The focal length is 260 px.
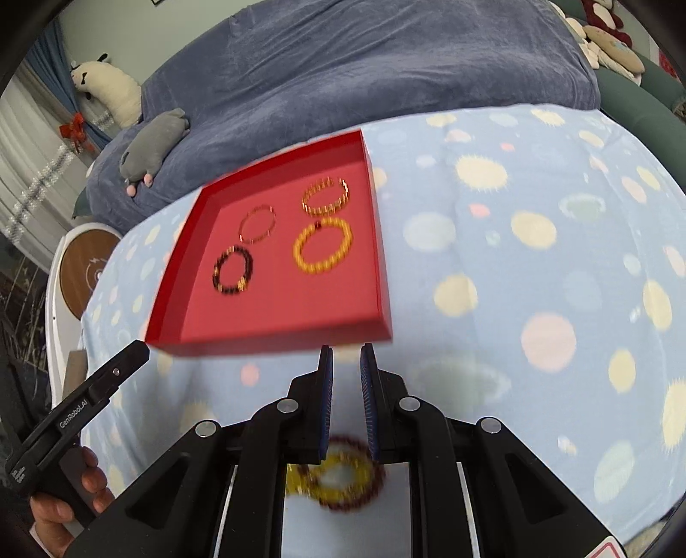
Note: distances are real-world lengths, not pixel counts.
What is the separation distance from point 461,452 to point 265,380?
0.176 m

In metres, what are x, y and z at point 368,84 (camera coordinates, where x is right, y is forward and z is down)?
(0.069, 0.616, -0.606)

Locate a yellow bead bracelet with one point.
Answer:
(320, 267)

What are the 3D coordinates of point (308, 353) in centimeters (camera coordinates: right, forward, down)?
(-2.8, 20.5, 5.0)

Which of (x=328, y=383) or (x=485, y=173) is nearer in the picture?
(x=328, y=383)

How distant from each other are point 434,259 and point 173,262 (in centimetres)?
28.2

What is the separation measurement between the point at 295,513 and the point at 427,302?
19.1 cm

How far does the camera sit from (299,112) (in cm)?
67.6

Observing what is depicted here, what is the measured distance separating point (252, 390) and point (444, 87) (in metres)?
0.862

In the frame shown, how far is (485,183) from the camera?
23.5 centimetres

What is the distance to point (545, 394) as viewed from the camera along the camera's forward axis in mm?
132

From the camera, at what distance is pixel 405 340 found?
18.6cm

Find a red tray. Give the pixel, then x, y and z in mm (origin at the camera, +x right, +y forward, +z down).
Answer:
(275,341), at (-50, 183, 38)

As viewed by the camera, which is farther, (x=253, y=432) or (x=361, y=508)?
(x=361, y=508)

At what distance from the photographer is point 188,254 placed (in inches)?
11.49

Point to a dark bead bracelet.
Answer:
(234, 288)

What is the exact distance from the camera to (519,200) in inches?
8.37

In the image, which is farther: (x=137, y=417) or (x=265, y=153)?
(x=265, y=153)

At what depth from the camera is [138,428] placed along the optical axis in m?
0.218

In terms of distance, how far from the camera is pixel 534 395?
135mm
